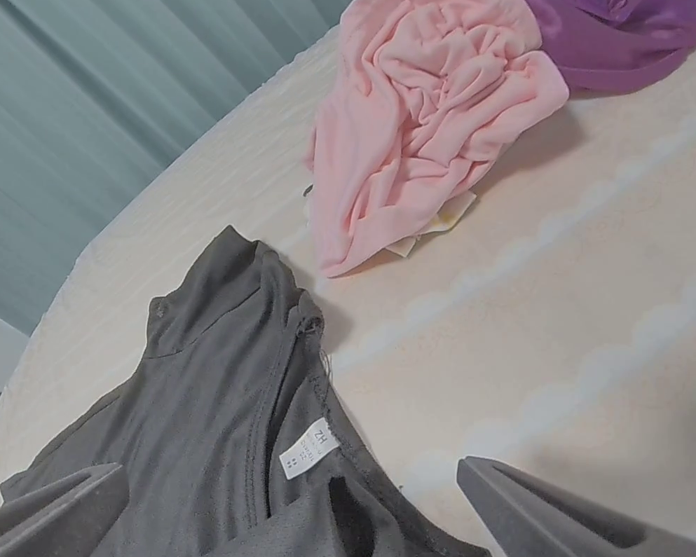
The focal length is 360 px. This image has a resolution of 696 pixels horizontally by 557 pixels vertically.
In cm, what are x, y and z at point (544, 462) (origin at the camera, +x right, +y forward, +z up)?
(7.8, 12.5, -6.9)

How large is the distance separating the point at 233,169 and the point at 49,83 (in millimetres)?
1288

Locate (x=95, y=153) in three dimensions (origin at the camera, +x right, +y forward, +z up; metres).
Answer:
(-1.097, 1.319, 0.570)

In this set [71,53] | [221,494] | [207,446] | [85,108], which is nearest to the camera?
[221,494]

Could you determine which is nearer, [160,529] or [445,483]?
[445,483]

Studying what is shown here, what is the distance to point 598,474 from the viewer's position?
0.366ft

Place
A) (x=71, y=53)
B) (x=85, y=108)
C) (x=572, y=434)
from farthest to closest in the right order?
(x=85, y=108) > (x=71, y=53) > (x=572, y=434)

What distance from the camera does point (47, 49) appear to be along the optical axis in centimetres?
99.1

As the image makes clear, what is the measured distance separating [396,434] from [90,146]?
1735mm

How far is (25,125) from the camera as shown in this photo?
114.3 cm

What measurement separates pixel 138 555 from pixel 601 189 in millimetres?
359

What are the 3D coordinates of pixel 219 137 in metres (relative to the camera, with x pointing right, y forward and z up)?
(-0.334, 0.897, 0.381)

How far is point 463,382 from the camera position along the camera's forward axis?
0.165 metres

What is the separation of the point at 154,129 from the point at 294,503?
1592 mm

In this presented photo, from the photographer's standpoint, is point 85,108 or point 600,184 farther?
point 85,108

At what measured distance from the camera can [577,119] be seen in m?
0.222

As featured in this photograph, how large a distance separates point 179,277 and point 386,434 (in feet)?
1.175

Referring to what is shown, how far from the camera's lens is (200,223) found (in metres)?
0.514

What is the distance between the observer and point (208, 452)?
0.202 metres

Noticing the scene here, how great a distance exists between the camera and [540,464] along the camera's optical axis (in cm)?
12.6

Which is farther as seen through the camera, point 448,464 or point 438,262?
point 438,262

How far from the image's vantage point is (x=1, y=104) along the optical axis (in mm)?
1045

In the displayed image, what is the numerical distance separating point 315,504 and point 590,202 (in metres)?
0.206
